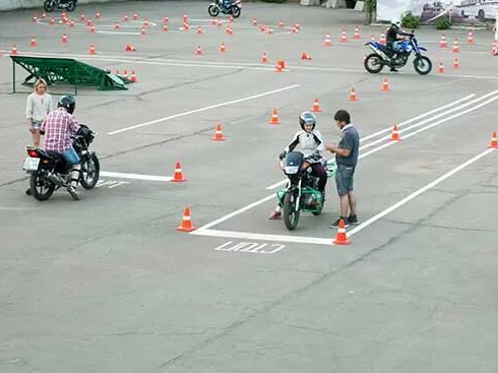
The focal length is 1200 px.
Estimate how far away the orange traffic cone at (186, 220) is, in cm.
1499.6
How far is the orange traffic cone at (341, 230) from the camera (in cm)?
1453.9
